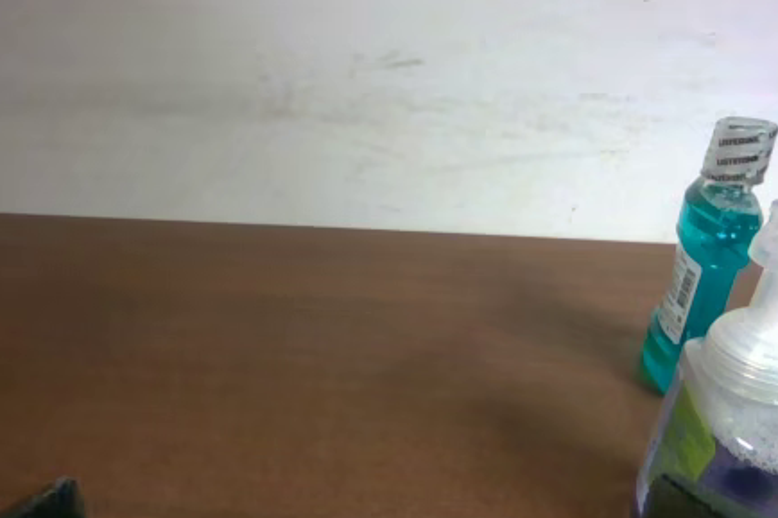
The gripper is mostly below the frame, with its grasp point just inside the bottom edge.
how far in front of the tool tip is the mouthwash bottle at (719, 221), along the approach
0.250 m more.
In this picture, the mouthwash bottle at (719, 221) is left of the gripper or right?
right
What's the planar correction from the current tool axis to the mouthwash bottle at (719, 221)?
Move the gripper 0.200 m right and 0.033 m down.
